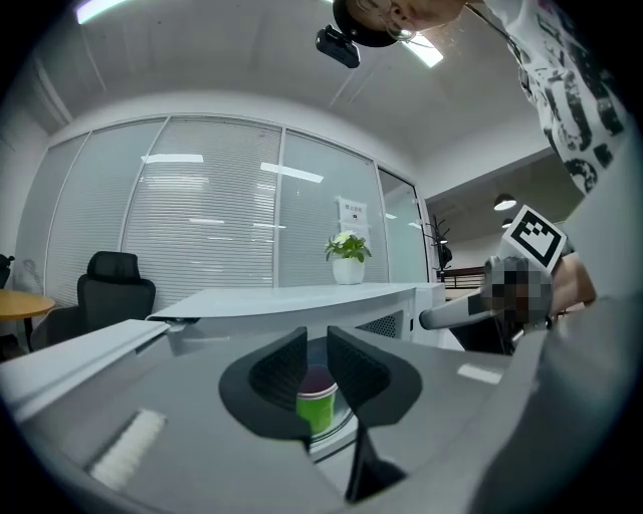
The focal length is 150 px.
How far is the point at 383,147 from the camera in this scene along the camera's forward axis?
1.82 metres

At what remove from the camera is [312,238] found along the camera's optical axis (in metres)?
1.14

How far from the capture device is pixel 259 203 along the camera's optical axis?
0.98 m

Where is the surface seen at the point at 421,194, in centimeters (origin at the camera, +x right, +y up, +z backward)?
(165.8, 97.4, -208.1)

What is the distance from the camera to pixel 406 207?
6.278 ft

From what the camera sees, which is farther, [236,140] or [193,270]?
[236,140]

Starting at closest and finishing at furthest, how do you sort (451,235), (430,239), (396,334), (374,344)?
(374,344)
(396,334)
(430,239)
(451,235)

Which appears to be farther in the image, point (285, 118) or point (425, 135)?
point (425, 135)

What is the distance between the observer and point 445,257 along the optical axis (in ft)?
5.52

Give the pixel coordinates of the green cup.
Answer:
(317, 400)

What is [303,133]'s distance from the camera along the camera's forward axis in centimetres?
122.2

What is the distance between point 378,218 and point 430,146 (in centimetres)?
195.7

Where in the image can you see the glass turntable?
(342, 426)

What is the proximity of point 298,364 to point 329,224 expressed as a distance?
117.3 centimetres

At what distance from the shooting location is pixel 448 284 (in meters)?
1.70

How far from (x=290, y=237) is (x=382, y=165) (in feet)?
5.22

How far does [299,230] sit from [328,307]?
984 mm

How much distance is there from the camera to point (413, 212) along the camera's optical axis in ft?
6.53

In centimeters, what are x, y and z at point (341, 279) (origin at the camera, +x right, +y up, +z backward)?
(5.8, -6.8, -39.3)
